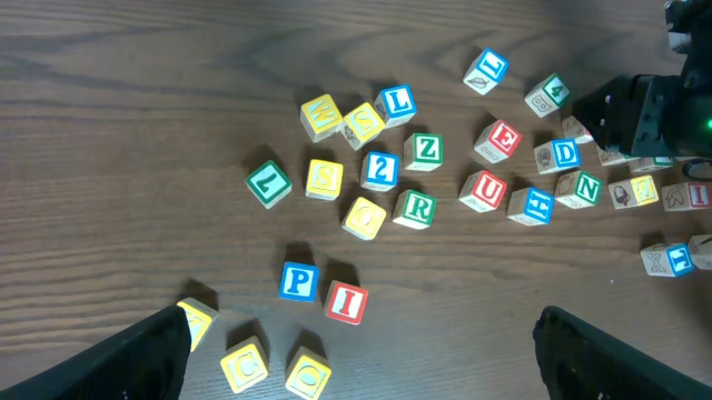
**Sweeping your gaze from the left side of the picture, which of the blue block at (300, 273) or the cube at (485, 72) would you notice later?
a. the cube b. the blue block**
a

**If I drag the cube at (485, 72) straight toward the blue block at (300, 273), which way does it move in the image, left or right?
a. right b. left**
b

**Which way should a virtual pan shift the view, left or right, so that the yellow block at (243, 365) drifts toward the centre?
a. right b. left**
b

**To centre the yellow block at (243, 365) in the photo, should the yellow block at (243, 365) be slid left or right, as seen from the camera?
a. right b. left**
a

